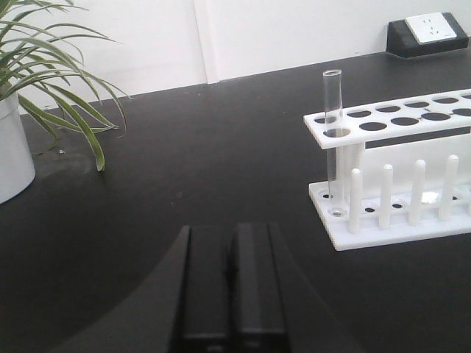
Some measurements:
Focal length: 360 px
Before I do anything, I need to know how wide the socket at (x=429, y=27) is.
Roughly 9.0 centimeters.
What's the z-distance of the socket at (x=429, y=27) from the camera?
Roughly 82.8 centimeters.
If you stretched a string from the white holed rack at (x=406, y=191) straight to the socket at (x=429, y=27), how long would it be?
Roughly 64.0 centimeters.
